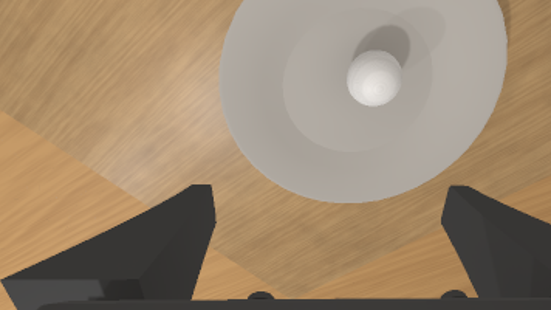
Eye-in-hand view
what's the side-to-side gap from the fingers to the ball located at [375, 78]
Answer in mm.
Right 39 millimeters.

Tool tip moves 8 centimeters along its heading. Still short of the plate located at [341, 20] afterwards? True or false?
True.

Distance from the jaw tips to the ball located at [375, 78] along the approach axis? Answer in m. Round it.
0.12 meters.

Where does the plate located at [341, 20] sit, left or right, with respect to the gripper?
Right.

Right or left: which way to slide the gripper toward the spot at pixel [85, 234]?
Left.

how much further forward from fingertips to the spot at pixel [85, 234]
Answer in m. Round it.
0.19 meters.

